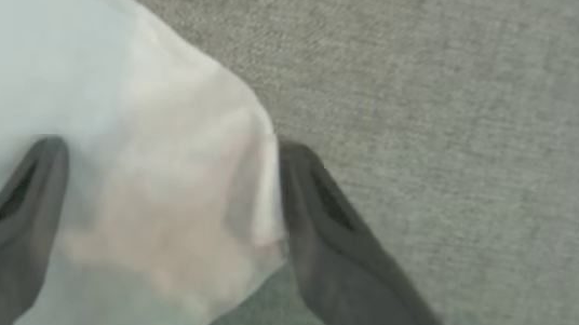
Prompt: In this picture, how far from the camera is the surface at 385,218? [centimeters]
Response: 11 centimeters

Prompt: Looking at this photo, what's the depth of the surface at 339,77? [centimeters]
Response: 10 centimeters

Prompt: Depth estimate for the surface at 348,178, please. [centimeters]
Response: 11 centimeters

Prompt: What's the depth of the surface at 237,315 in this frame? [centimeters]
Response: 10 centimeters

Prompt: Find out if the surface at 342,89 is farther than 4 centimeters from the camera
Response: Yes

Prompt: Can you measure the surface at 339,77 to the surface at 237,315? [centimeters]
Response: 5 centimeters

